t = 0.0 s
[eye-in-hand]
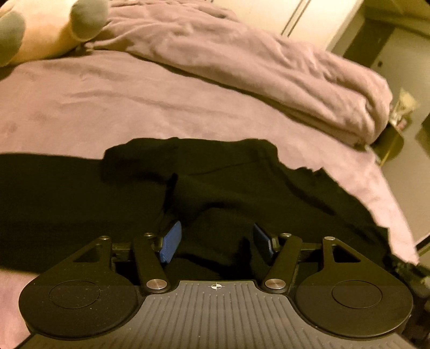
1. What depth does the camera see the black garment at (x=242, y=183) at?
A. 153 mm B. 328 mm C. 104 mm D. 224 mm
D. 224 mm
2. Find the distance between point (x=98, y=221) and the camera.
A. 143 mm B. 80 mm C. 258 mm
A. 143 mm
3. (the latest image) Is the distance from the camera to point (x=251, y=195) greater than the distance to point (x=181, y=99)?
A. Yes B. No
B. No
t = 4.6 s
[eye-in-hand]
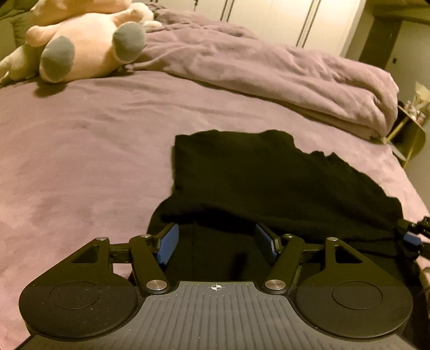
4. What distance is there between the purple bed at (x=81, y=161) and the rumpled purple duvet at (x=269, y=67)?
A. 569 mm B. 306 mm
A. 569 mm
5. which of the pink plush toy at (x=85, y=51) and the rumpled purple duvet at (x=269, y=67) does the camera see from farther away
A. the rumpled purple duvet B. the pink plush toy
A. the rumpled purple duvet
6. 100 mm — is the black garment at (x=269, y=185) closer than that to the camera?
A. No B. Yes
A. No
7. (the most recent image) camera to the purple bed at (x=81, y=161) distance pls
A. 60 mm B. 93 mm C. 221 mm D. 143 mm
C. 221 mm
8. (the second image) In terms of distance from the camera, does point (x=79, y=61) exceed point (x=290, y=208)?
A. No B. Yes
B. Yes
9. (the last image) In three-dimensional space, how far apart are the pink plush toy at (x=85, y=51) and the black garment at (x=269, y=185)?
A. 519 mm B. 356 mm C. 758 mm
A. 519 mm
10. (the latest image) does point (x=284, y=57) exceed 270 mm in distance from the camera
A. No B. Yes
B. Yes
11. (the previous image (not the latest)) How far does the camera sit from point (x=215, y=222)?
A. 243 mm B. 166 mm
B. 166 mm
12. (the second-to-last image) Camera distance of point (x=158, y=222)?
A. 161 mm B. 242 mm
A. 161 mm
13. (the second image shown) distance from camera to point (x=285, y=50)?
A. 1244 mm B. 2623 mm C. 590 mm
C. 590 mm
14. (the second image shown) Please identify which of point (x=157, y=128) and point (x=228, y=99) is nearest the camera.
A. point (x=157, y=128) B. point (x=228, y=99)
A. point (x=157, y=128)
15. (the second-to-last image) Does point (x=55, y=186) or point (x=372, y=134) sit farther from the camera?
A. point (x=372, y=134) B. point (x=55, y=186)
A. point (x=372, y=134)
